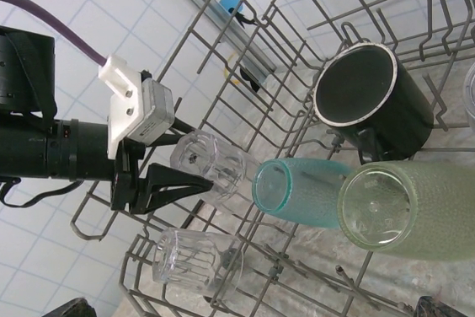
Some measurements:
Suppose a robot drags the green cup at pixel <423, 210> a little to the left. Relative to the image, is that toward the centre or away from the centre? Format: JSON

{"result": "toward the centre"}

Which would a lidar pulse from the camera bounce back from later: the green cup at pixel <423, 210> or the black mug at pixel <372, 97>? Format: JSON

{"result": "the black mug"}

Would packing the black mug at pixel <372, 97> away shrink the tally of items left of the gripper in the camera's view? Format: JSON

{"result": "no"}

